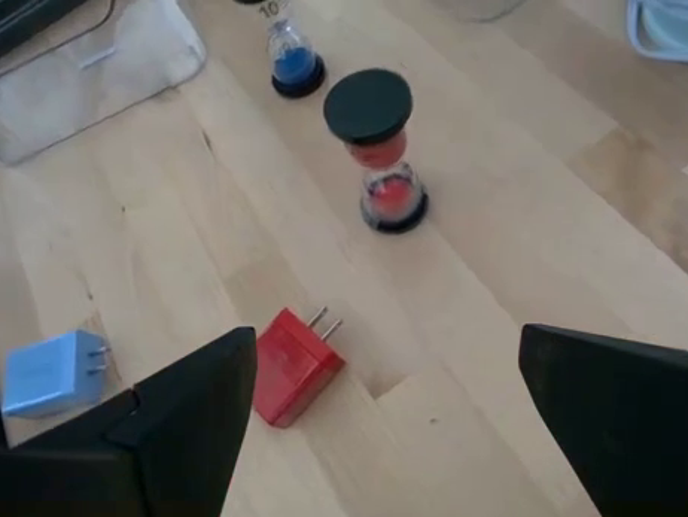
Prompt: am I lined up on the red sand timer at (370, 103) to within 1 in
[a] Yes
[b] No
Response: b

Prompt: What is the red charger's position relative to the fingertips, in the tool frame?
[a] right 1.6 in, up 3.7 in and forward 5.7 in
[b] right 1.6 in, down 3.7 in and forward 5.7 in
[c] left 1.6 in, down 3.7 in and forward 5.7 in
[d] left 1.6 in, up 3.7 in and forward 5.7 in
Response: c

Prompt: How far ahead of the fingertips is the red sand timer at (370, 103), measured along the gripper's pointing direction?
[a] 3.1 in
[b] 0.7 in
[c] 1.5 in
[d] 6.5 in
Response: d

